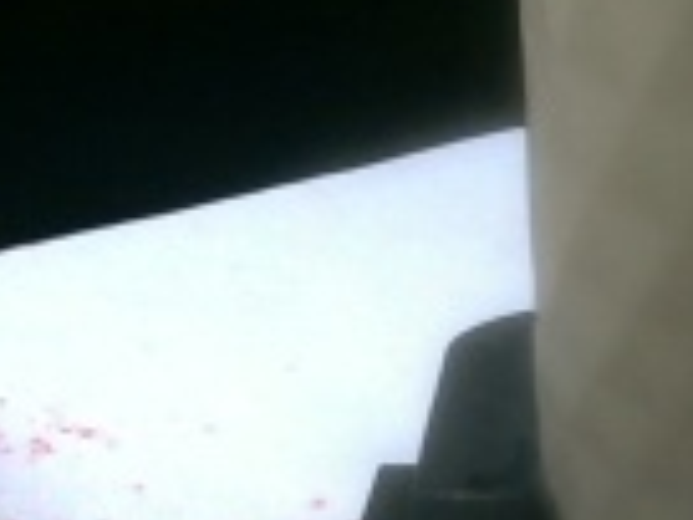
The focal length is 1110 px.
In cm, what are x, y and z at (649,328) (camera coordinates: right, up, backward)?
(1.7, -0.4, -6.2)

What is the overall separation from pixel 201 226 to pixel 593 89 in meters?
0.435

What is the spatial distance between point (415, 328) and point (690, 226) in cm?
36.3

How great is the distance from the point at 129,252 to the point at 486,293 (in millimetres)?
142

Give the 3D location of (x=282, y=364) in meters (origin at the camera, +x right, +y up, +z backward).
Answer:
(-0.021, -0.037, -0.400)

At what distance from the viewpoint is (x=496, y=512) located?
75 mm

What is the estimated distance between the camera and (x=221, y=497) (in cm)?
34.1

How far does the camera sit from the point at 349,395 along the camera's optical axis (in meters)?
0.384

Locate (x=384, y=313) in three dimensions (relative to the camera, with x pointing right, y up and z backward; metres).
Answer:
(0.016, -0.021, -0.428)

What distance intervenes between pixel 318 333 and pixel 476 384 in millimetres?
324

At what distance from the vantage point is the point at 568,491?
75 mm

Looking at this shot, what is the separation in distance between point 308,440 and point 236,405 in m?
0.030

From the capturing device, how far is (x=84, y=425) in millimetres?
373

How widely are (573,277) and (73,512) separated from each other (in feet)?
0.971

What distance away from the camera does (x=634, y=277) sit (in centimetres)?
6.1

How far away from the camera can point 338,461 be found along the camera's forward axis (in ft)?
1.162

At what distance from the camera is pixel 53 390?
0.389 metres

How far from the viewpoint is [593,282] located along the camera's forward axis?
0.063 metres
